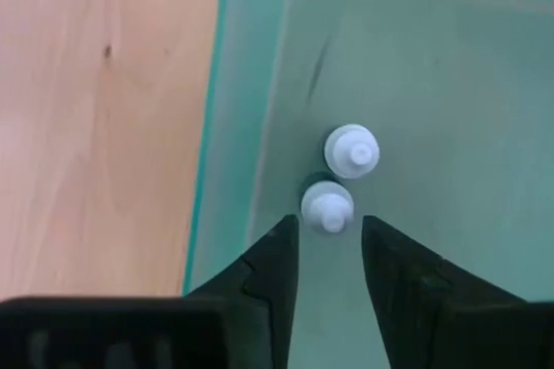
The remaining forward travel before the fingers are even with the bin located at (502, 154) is 4.0 cm.
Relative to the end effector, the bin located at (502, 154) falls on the right.
